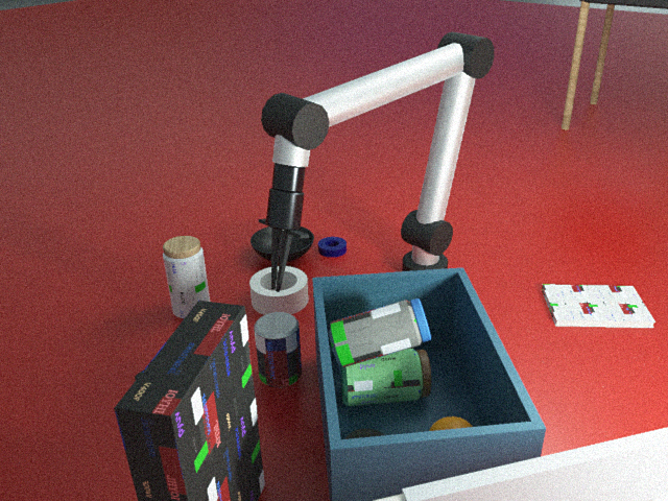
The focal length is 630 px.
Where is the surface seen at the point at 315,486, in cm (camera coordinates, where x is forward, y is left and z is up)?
(88.9, 2.5, -33.4)

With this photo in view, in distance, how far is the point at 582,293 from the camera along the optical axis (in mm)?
1270

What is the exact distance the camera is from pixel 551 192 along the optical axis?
5.729 ft

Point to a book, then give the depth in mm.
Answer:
[596,306], 1229 mm

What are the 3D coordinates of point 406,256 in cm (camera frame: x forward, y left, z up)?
(138.1, -16.1, -1.3)

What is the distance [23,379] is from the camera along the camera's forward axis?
1112mm

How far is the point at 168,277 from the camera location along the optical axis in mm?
1214

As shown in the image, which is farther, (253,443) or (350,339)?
(350,339)

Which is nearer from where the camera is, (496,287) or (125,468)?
(125,468)

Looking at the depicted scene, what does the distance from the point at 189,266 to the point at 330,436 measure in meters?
0.557

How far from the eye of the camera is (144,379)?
0.636 meters

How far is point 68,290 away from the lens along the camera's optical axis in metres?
1.359

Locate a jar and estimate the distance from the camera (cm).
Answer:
[387,379], 97.9 cm

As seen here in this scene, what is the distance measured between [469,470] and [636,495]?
189 mm

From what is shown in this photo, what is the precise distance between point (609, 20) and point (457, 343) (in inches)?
71.54

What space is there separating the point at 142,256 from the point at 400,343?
30.58 inches

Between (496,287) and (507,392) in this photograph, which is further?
(496,287)

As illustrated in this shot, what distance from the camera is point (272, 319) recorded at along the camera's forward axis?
105.6cm

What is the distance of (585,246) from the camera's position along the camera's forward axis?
1.470 metres
